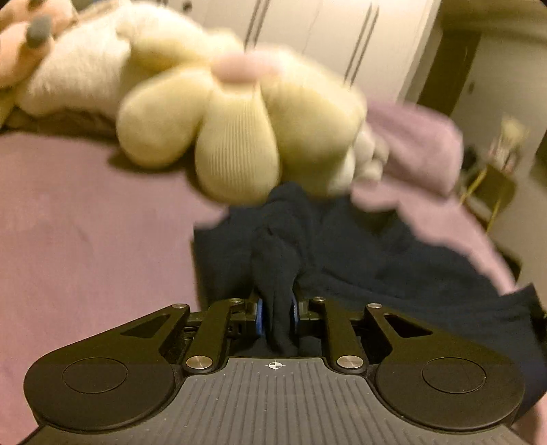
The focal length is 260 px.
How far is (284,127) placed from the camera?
0.382 m

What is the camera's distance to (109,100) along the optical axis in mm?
402

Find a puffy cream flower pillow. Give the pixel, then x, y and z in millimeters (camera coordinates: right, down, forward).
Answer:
(236, 137), at (-60, -143, 378)

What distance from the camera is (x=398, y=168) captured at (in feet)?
2.167

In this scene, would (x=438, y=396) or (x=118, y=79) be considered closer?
(x=438, y=396)

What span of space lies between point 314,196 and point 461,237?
17.40 inches

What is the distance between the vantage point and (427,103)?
2.811 meters

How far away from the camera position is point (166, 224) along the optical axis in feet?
1.107

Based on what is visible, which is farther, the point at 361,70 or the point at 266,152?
the point at 361,70

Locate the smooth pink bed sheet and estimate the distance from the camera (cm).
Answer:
[85, 223], 28.9 cm

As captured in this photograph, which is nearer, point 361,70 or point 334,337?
point 334,337

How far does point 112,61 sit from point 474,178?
2565 millimetres

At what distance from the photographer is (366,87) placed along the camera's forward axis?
66.60 inches

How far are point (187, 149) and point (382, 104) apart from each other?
628 mm

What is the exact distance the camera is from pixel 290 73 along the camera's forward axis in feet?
1.314

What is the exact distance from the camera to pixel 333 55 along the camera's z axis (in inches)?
61.71

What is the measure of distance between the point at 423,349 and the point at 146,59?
0.547m

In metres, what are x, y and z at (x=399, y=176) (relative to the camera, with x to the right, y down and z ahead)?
(0.363, -0.153, 0.673)

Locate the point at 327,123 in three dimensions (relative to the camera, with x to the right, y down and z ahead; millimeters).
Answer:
(84, -167, 376)
